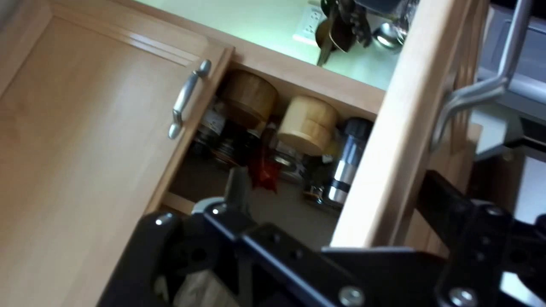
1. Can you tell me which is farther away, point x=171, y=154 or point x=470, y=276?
That's point x=171, y=154.
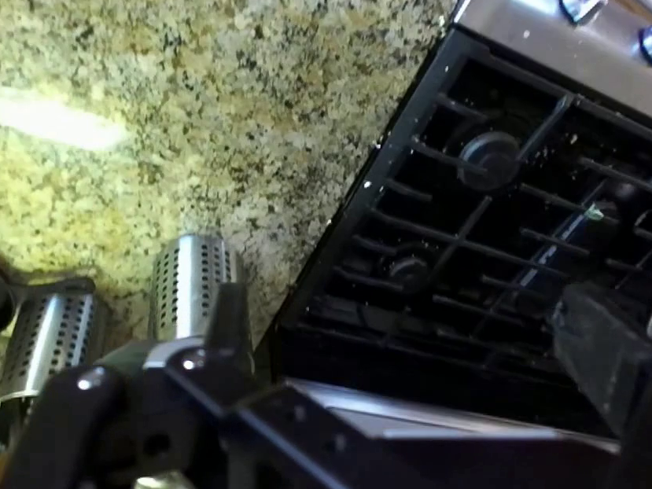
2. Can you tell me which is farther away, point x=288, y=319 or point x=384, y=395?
That's point x=384, y=395.
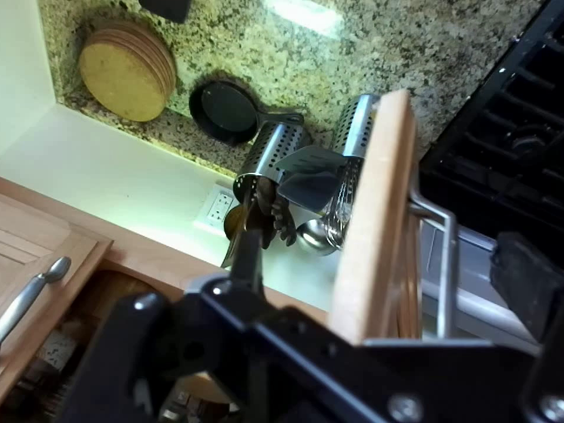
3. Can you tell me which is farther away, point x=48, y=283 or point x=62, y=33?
That's point x=62, y=33.
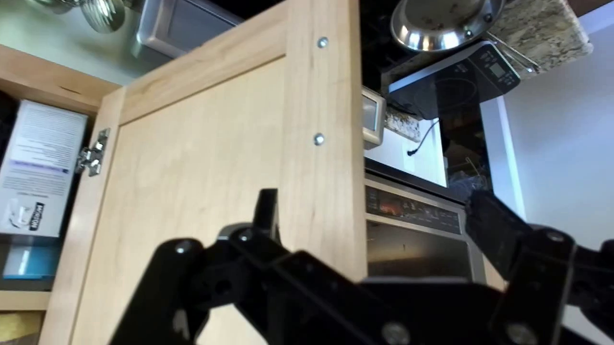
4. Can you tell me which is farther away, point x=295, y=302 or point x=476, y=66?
That's point x=476, y=66.
